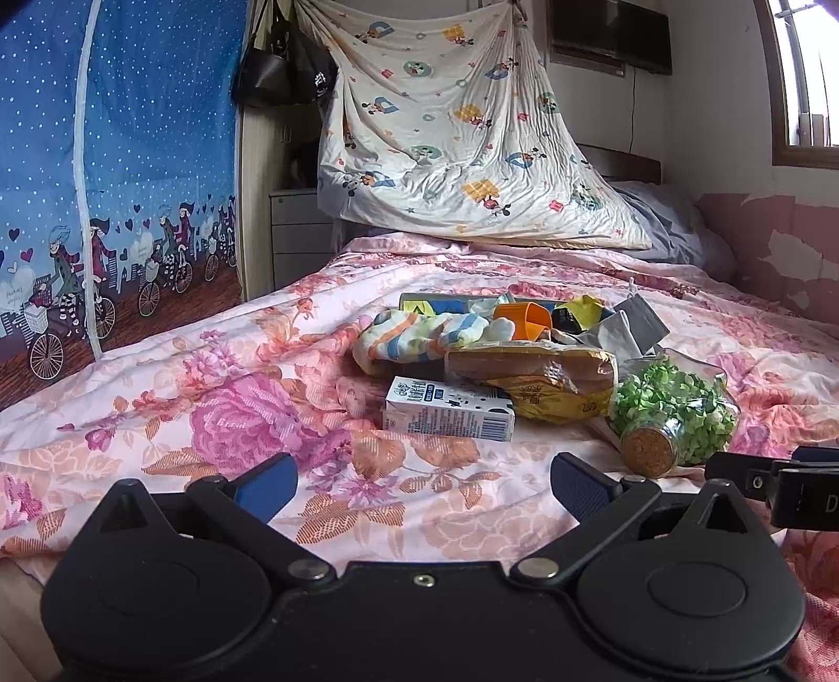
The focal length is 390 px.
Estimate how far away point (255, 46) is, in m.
1.111
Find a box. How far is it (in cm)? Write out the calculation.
Position in the image: (435, 408)
Endpoints: (385, 402), (514, 417)
Span in pixels = √((514 - 385)² + (417 - 402)²) = 130 px
True span ≈ 11.6 cm
Depth = focal length × true span / span in pixels = 390 × 11.6 / 130 = 34.8 cm
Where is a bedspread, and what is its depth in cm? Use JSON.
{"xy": [251, 382], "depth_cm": 35.7}
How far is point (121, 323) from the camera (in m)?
0.771
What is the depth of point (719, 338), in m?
0.648
